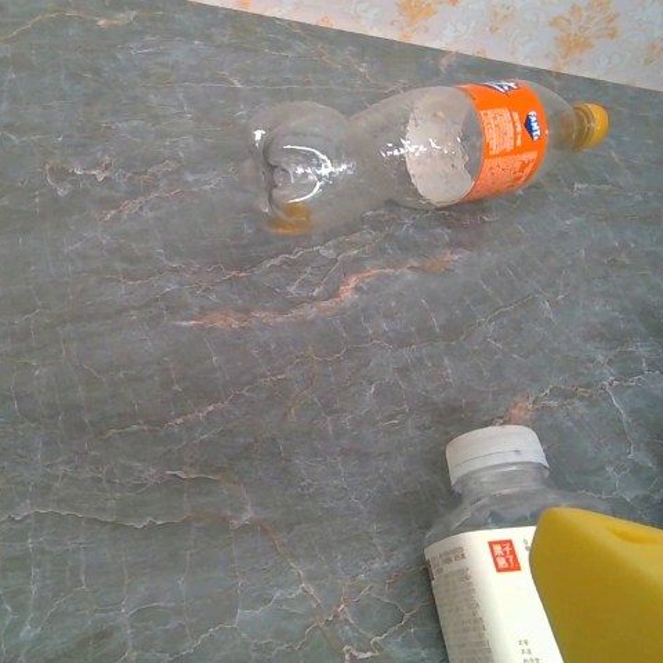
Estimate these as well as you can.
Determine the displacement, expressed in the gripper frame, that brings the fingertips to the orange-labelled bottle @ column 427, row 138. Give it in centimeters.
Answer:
right: 9.1; up: 3.8; forward: 25.0
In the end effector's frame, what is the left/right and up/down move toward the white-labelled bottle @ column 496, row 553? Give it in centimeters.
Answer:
right: 8.6; down: 8.6
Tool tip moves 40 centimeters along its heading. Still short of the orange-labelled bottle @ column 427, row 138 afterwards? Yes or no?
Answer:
no
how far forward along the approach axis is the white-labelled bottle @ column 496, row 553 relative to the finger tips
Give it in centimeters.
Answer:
7.4
